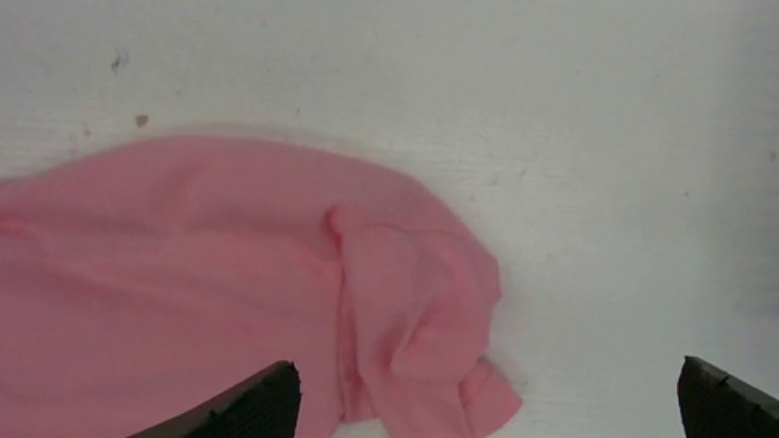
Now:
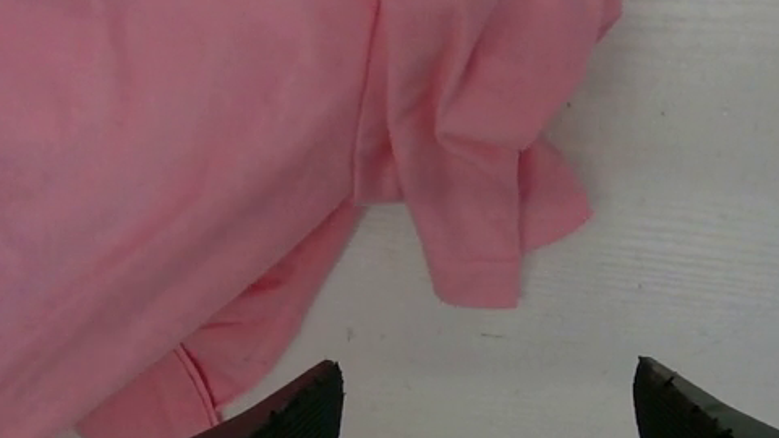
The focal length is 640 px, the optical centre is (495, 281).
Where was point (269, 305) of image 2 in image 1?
out of view
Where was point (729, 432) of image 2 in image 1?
on the gripper
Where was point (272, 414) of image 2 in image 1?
on the gripper
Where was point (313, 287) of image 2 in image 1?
out of view
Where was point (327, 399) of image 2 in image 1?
on the gripper
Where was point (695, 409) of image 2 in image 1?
on the gripper
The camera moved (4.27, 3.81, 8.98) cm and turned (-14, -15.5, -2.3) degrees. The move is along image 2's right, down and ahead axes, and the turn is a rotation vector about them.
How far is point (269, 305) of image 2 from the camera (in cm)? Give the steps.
Same point in image 1: out of view, so can't triangulate
Depth ≈ 27.3 cm
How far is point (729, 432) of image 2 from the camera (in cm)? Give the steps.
Same point in image 1: it moves with the camera, so can't triangulate
Depth ≈ 10.1 cm
